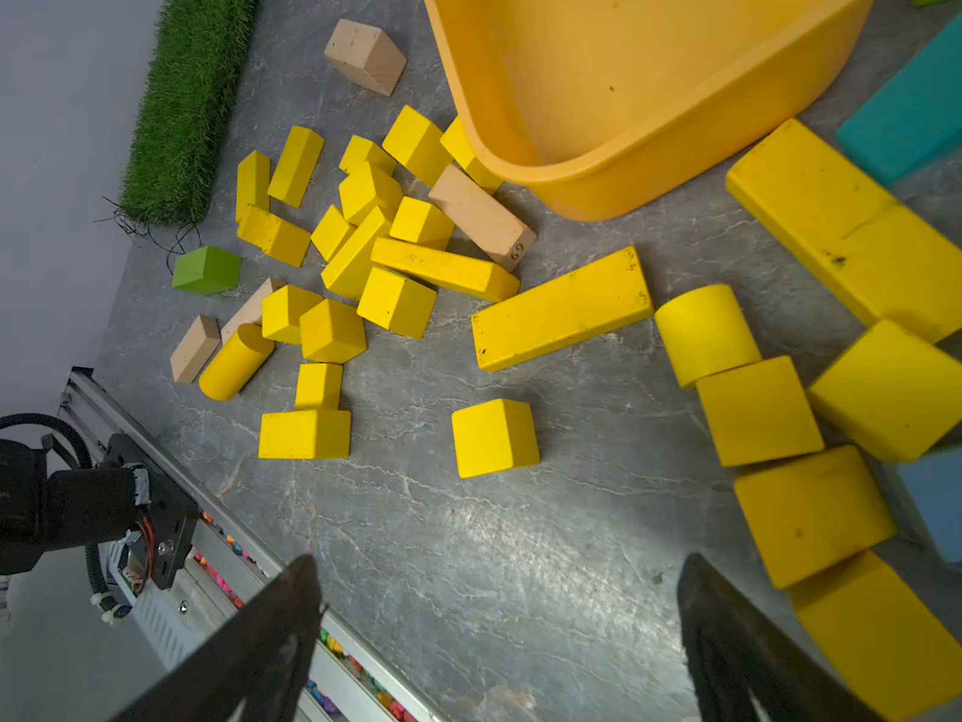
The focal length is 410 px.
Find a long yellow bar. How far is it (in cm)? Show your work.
Location: (597, 299)
Opposite edges: (474, 341), (644, 280)
Apparent size = sqrt((644 - 474)**2 + (341 - 280)**2) = 181 px
Real size ~ 8.8 cm
Depth = focal length * real size / apparent size = 410 * 8.8 / 181 = 19.9 cm
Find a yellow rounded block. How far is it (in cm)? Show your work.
Location: (413, 146)
Opposite edges: (392, 125), (446, 166)
Apparent size = sqrt((446 - 392)**2 + (166 - 125)**2) = 68 px
Real size ~ 4.1 cm
Depth = focal length * real size / apparent size = 410 * 4.1 / 68 = 24.7 cm
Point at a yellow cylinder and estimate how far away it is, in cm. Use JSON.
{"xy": [702, 324], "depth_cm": 15.2}
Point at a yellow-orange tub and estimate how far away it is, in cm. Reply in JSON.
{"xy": [609, 96], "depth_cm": 21.4}
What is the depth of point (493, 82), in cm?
22.7
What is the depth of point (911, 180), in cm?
15.1
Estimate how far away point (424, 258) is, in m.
0.225
